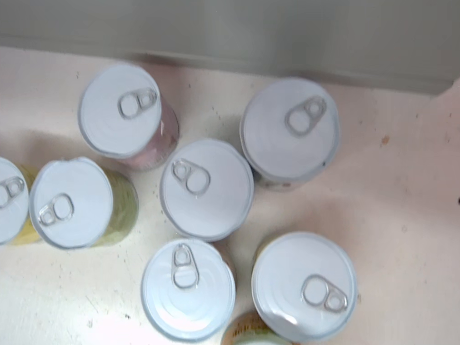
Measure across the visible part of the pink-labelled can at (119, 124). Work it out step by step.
Real size ≈ 7.2 cm
Opposite edges: (88, 144), (163, 98)
Apparent size = √((163 − 88)² + (144 − 98)²) = 88 px
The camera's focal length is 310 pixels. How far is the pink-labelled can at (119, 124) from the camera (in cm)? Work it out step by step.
Distance from the camera = focal length × real size ÷ apparent size = 310 × 7.2 ÷ 88 = 25.4 cm
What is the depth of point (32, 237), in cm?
29.0
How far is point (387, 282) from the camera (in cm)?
27.0
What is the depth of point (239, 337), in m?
0.225
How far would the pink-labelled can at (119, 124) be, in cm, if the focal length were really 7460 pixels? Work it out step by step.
Distance from the camera = focal length × real size ÷ apparent size = 7460 × 7.2 ÷ 88 = 610.4 cm
